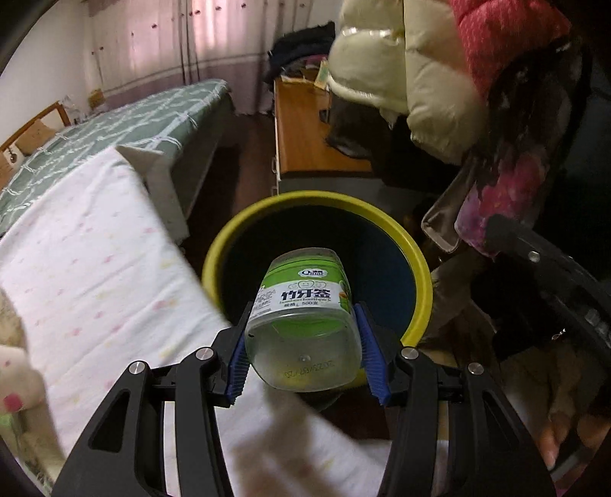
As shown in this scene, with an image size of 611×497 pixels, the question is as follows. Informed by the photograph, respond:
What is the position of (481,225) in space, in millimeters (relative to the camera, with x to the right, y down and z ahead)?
(229, -34, 237)

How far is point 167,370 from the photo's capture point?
6.9cm

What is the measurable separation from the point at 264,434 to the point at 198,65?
3095mm

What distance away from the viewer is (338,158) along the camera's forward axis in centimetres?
62.8

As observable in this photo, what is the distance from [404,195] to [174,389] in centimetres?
71.8

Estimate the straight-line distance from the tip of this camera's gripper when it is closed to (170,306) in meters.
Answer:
0.10

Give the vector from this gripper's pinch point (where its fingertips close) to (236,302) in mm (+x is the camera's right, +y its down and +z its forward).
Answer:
(-75, 22, 125)

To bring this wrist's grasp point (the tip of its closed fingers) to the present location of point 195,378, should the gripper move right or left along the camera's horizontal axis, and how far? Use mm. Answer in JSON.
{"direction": "left", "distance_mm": 33}

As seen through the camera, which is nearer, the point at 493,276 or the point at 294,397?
the point at 294,397

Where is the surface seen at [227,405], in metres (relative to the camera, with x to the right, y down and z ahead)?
(-0.024, 0.049, 0.061)

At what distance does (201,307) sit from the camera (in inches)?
5.91

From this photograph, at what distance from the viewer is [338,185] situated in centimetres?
61.5

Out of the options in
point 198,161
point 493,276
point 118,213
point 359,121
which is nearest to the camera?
point 118,213

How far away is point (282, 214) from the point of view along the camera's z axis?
0.988 feet

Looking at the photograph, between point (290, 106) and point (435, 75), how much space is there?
38.24 inches

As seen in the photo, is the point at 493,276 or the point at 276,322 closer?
the point at 276,322

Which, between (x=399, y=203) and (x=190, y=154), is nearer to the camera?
(x=399, y=203)

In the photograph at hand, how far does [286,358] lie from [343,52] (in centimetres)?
39.3

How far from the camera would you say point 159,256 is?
173 millimetres

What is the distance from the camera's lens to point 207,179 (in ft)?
5.36

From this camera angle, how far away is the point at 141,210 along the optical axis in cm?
20.9

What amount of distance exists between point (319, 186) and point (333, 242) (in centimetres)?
31.8

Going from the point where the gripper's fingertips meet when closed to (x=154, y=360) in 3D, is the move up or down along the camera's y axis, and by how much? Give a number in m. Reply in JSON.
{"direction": "down", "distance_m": 0.037}

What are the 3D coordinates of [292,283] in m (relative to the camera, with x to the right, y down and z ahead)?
(-0.004, 0.013, 0.098)

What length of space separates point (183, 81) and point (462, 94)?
3012 mm

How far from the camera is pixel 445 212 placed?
0.30m

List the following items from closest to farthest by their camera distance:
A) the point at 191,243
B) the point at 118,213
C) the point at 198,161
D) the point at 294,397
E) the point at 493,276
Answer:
1. the point at 294,397
2. the point at 118,213
3. the point at 493,276
4. the point at 198,161
5. the point at 191,243
